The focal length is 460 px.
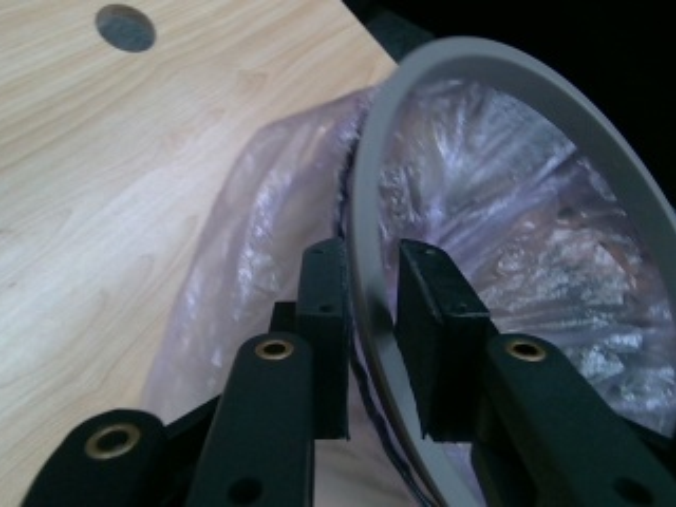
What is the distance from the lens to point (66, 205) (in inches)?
13.08

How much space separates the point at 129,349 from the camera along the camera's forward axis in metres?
0.325

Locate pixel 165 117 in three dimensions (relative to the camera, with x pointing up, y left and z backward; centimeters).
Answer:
(11.7, 14.8, -39.1)

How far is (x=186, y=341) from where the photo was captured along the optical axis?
34.3cm

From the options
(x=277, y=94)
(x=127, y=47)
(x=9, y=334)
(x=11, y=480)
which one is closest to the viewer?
(x=11, y=480)

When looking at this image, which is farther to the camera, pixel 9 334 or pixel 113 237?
pixel 113 237

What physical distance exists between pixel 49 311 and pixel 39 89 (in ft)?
0.570

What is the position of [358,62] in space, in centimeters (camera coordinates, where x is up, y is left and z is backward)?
(22.0, -2.3, -52.6)

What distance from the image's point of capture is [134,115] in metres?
0.378

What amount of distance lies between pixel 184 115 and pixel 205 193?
7.5 cm

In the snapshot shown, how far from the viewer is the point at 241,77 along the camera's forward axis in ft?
1.451

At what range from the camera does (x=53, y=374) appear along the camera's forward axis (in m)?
0.298

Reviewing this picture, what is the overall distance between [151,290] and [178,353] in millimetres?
52

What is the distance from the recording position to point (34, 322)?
11.88 inches

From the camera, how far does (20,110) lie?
1.103 ft

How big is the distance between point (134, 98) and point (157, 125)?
0.097ft

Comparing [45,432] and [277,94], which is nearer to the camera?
[45,432]
